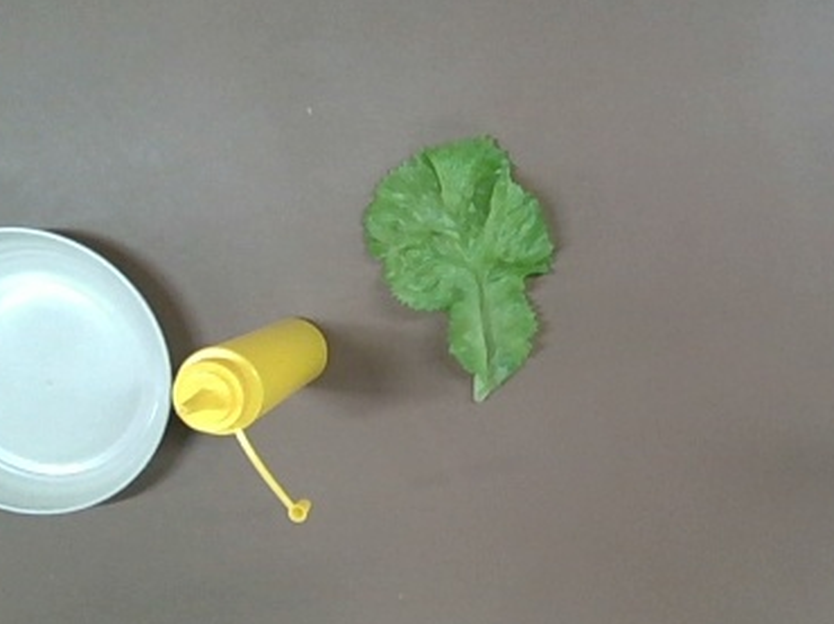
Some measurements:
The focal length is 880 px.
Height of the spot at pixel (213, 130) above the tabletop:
0.0 cm
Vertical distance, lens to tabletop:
58.7 cm
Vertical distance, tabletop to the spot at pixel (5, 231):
1.9 cm
